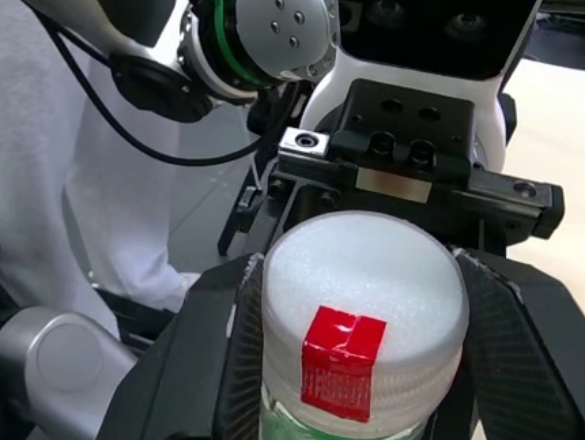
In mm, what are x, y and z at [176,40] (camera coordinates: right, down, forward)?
(-68, -104, 313)

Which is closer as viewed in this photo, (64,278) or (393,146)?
(393,146)

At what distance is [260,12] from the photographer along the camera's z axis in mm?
273

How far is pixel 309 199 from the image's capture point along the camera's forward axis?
0.138 metres

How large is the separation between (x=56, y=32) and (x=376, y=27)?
28.4 cm

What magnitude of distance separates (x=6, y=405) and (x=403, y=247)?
41.0 cm

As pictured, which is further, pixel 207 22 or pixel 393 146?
pixel 207 22

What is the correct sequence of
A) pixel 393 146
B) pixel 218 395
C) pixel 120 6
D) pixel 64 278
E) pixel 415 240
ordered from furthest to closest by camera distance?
pixel 64 278
pixel 120 6
pixel 393 146
pixel 415 240
pixel 218 395

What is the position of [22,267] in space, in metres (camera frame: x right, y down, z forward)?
(-0.335, 0.059, 0.667)

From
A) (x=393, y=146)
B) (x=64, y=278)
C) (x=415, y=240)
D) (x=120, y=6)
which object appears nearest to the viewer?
(x=415, y=240)

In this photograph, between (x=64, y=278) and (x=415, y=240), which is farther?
(x=64, y=278)

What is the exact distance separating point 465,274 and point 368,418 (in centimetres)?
3.2

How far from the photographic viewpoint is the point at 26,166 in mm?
597

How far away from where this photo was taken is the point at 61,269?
716 mm

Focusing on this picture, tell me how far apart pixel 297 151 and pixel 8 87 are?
1.722 ft

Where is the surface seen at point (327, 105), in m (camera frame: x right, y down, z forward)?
(0.011, -0.035, 0.165)

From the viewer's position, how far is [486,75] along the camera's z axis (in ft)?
0.435

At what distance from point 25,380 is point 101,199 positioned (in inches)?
18.80

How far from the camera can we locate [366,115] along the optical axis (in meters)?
0.140

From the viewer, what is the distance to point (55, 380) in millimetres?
407

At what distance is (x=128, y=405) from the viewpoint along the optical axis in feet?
0.205

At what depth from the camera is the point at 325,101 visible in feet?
0.544
